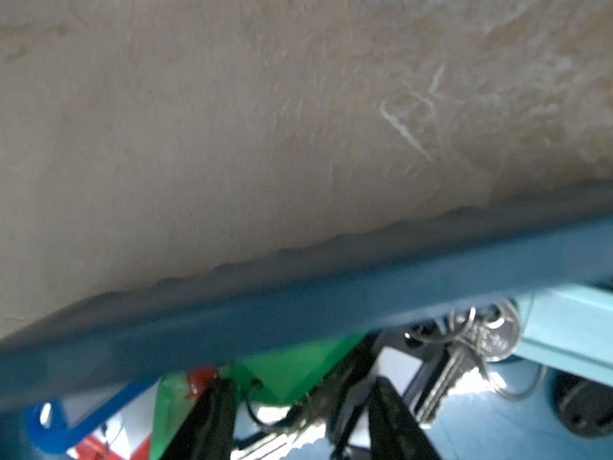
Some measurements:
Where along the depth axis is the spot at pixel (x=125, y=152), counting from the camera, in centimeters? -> 9.1 cm.
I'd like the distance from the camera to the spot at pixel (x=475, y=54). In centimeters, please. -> 8.6 cm.
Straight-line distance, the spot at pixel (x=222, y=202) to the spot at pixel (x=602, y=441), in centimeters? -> 12.6 cm.
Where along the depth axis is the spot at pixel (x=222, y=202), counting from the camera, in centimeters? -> 9.3 cm.
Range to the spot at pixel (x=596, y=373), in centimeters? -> 9.3 cm.
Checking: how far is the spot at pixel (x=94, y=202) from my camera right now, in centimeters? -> 9.4 cm.
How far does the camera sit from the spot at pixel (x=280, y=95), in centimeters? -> 8.8 cm.
